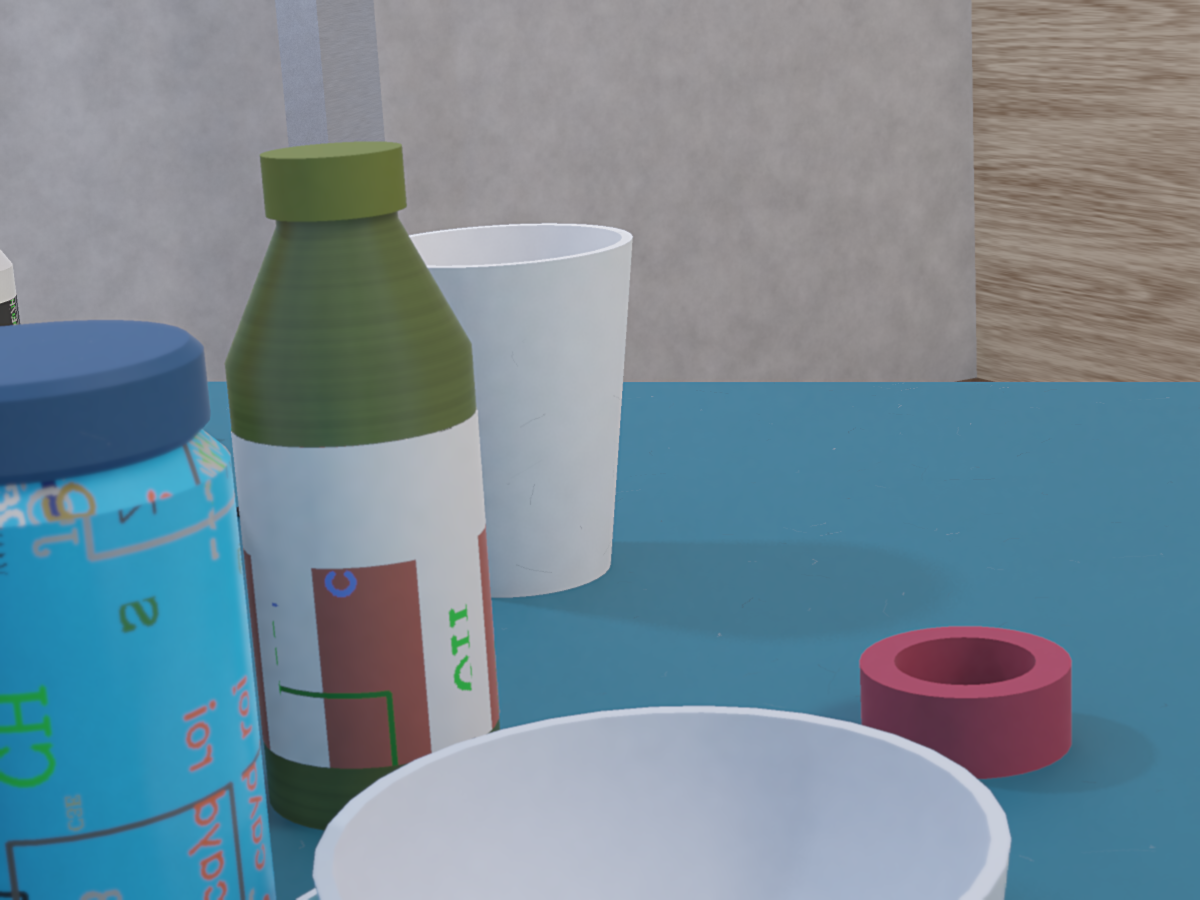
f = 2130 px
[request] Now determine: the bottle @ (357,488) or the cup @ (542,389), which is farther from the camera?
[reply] Comparing the bottle @ (357,488) with the cup @ (542,389), the object at greater depth is the cup.
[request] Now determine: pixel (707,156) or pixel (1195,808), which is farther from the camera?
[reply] Comparing pixel (707,156) with pixel (1195,808), the object at greater depth is pixel (707,156).
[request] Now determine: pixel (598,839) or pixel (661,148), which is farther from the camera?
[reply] Comparing pixel (598,839) with pixel (661,148), the object at greater depth is pixel (661,148).
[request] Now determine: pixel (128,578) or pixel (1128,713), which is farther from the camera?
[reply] Comparing pixel (128,578) with pixel (1128,713), the object at greater depth is pixel (1128,713).
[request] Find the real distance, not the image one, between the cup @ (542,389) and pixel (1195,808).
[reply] Between the cup @ (542,389) and pixel (1195,808), the distance is 22.3 centimetres.
